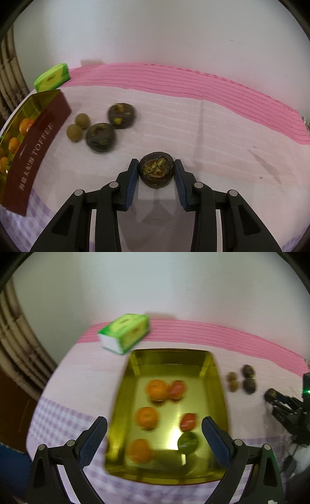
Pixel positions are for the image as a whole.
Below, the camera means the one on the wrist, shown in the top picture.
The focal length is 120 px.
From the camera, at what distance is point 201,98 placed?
8.02 inches

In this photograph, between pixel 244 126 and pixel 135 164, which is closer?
pixel 135 164

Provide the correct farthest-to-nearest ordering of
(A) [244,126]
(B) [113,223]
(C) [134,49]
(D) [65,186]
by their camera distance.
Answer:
(C) [134,49] → (A) [244,126] → (D) [65,186] → (B) [113,223]

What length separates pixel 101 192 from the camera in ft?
0.216

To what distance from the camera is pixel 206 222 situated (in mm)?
44

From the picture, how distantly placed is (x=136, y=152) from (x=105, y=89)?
168mm

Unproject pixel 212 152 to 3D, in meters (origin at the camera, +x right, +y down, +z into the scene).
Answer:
(0.070, 0.027, 0.134)

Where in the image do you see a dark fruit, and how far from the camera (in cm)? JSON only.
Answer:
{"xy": [156, 169], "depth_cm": 10.3}

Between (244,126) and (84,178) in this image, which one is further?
(244,126)

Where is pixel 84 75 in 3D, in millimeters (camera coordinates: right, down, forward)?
(-225, -179, 299)

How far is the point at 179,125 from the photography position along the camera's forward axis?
16.3cm

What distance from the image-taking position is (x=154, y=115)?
17.5 centimetres

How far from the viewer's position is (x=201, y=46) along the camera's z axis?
0.235m

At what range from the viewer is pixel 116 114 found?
0.490ft

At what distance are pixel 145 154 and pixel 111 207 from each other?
83 mm

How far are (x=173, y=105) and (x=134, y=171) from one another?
0.130 metres

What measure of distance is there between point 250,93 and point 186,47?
0.210 metres

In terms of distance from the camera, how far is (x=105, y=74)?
27.9 centimetres
